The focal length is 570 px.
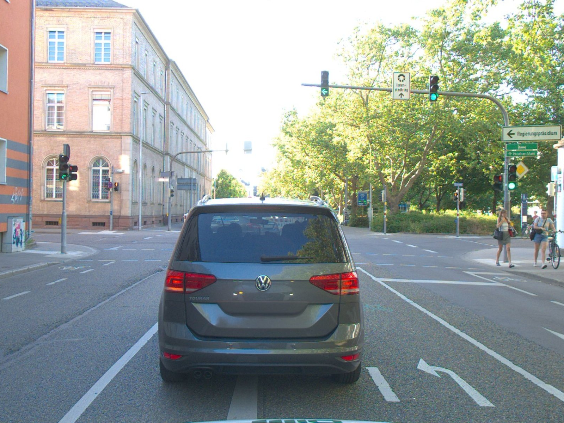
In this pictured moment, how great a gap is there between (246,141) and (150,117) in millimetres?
8016

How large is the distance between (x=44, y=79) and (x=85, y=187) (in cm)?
711

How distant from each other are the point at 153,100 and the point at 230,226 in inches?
1630

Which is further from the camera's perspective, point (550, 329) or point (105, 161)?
point (105, 161)

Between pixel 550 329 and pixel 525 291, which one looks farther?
pixel 525 291

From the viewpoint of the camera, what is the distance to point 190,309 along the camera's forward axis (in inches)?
175

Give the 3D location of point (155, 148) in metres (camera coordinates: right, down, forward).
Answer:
(-9.91, -4.67, 44.29)

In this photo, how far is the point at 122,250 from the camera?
20.7 metres

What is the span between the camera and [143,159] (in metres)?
40.4

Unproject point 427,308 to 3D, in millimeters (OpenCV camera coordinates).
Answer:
(2370, 1512, 9362)

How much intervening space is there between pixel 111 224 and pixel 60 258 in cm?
1917

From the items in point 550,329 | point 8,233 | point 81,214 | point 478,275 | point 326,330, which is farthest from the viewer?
point 81,214

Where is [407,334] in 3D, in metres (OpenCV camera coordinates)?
(1.57, 1.46, 7.17)

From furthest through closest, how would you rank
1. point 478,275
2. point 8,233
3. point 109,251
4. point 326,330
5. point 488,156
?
point 488,156 > point 109,251 > point 8,233 > point 478,275 > point 326,330

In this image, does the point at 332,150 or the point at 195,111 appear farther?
the point at 195,111

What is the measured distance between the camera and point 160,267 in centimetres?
1526

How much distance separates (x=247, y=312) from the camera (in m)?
4.34

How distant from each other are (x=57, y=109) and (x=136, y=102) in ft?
17.0

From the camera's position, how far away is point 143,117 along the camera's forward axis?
132 feet

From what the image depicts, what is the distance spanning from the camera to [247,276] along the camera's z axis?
171 inches

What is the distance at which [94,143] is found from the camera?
3648cm

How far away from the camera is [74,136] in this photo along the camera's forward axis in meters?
36.4

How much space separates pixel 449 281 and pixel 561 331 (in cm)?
546
